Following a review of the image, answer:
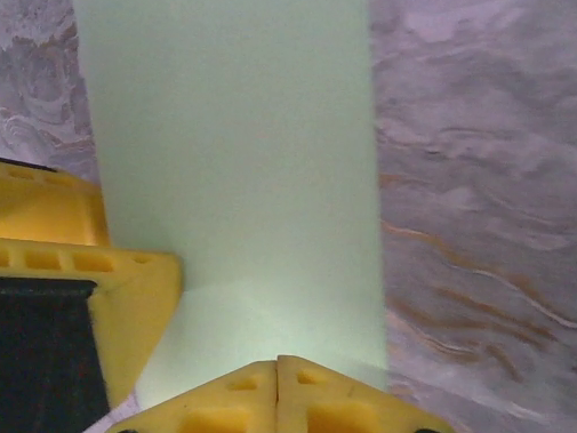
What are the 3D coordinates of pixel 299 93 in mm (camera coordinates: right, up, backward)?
(3, 30, -108)

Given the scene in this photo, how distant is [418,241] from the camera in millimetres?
97

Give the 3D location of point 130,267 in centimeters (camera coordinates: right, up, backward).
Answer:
(-4.1, -1.3, -11.4)

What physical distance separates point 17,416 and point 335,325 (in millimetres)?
76

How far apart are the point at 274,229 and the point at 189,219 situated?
0.035 metres

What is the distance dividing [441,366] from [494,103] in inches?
2.25

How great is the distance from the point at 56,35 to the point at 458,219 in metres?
0.168

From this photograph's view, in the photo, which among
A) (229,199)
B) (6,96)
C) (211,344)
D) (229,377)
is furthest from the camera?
(6,96)

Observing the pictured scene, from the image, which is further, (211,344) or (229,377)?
(211,344)

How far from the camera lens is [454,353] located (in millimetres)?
98

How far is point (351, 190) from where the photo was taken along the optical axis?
10.5cm

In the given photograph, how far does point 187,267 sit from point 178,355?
40mm

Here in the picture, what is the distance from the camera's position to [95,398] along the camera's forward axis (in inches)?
4.16

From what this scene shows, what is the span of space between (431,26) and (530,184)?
0.035m

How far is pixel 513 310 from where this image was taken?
8.8cm

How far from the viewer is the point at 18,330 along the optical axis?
90mm

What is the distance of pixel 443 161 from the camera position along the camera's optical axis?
0.296 ft

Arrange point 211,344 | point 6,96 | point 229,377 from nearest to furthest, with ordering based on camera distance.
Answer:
point 229,377, point 211,344, point 6,96

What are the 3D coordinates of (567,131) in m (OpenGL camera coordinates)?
(0.047, 0.014, -0.076)

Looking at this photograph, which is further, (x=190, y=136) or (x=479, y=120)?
(x=190, y=136)

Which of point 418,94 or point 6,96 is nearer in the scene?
point 418,94

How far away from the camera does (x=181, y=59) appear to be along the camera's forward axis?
0.431ft

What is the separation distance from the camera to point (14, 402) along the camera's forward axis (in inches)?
3.70
